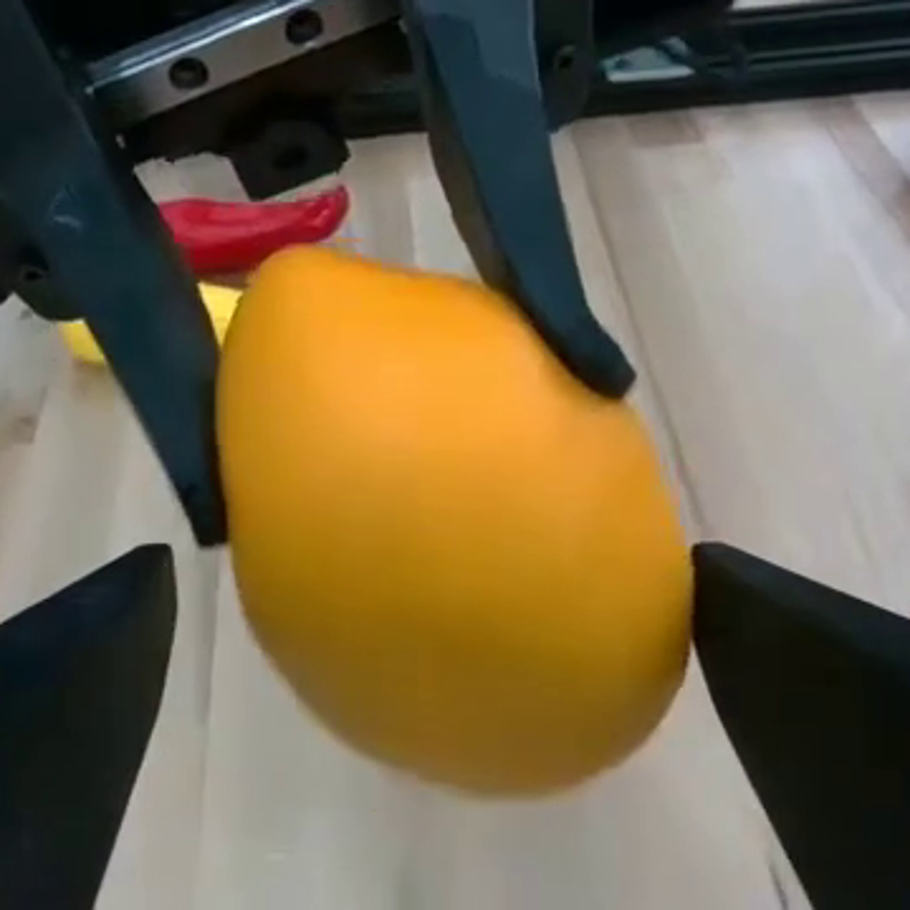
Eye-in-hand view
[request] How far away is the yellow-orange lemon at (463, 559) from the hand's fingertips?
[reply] I'd put it at 2.8 cm.
